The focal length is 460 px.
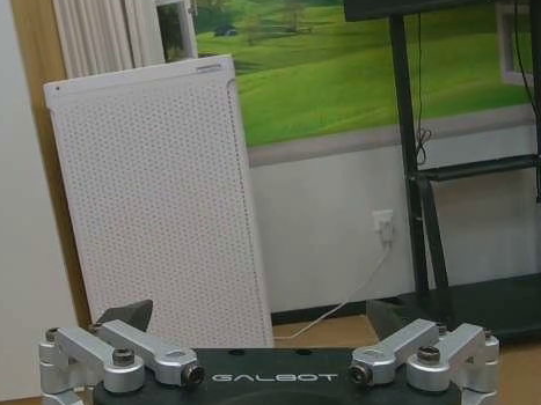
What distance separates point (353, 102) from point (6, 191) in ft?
4.266

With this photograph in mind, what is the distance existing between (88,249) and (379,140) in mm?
1186

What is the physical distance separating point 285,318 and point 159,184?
924 millimetres

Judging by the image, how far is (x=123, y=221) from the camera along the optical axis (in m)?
1.356

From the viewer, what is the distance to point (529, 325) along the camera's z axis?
5.048ft

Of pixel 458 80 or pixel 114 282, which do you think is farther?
pixel 458 80

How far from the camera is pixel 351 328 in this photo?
1.864 metres

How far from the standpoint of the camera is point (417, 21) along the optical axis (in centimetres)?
179.6

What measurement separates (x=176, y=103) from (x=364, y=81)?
85.1 centimetres

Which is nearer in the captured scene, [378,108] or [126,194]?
[126,194]

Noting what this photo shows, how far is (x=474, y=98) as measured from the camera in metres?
1.866

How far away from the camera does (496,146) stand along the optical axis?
1901 millimetres

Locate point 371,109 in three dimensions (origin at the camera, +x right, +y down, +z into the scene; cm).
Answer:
(39.9, -37.2, 185.4)

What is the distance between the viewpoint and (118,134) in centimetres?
131.4

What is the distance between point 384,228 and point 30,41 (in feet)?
4.789

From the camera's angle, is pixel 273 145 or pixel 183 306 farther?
pixel 273 145

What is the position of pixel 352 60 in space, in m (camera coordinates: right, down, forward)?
(0.320, -0.558, 1.822)

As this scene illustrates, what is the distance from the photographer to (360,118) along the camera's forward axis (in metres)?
1.858

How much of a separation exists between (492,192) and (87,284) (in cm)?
160.0

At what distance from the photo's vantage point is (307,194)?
74.73 inches

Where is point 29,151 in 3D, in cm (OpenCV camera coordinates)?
(-73.1, -15.7, 133.1)
